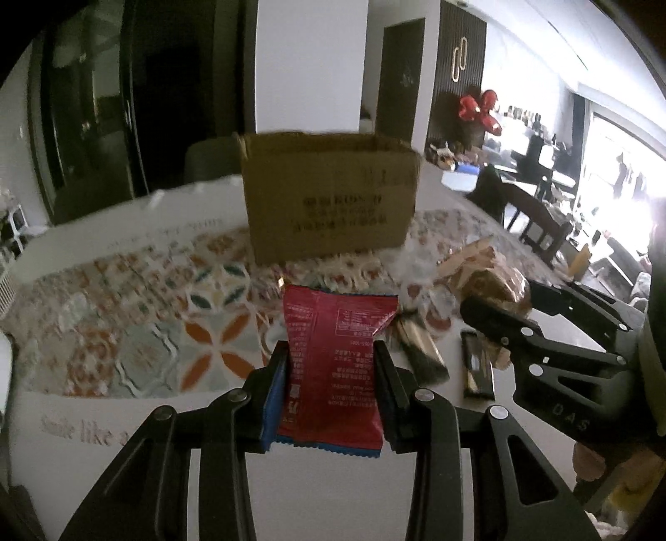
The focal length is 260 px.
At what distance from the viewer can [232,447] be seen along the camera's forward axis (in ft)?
0.18

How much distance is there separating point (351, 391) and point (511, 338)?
0.08m

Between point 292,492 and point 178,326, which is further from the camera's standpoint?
point 178,326

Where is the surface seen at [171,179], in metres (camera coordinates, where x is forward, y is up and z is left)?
(1.286, 0.648, 0.991)

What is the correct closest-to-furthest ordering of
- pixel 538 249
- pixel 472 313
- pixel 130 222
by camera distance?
pixel 472 313 → pixel 130 222 → pixel 538 249

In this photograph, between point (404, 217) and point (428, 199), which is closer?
point (404, 217)

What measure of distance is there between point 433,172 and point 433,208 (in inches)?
80.56

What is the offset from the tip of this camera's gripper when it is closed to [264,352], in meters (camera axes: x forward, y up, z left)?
(0.112, -0.034, 0.065)

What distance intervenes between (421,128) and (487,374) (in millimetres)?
2755

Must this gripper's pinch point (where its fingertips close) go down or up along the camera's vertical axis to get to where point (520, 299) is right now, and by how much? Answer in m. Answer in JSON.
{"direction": "up", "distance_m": 0.024}

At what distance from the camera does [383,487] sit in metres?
0.15

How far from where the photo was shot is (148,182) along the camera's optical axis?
1219mm

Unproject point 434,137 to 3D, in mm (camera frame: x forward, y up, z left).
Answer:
(2205, 1515, -1091)

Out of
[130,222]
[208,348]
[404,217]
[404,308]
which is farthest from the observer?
[130,222]

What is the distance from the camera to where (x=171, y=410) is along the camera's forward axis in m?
0.07

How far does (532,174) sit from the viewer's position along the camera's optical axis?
2.53 metres

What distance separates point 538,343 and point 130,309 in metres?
0.41

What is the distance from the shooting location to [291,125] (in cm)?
119.0

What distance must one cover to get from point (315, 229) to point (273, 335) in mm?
145

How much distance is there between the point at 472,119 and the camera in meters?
1.96

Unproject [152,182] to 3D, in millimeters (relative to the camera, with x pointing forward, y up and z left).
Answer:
(1230, 626, 1110)

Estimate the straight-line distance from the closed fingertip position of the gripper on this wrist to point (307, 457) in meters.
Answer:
0.11

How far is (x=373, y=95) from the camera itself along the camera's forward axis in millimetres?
2854

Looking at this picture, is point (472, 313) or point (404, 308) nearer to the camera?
point (472, 313)

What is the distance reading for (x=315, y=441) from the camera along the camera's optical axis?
3.77 inches

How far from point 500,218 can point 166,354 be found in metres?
0.90

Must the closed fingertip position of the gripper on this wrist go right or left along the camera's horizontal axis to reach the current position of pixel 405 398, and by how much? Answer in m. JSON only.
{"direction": "right", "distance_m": 0.026}
